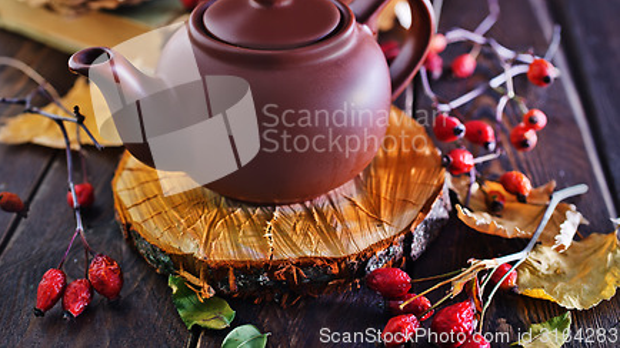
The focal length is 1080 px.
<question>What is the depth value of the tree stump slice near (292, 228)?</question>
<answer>I'd say 61.7 centimetres.</answer>
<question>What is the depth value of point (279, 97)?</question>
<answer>I'd say 57.8 centimetres.</answer>
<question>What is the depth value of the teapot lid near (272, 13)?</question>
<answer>I'd say 59.0 centimetres.</answer>
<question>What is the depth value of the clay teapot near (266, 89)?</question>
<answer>I'd say 57.7 centimetres.</answer>
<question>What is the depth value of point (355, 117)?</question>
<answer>I'd say 59.4 centimetres.</answer>
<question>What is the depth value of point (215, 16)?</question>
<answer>I'd say 60.0 centimetres.</answer>
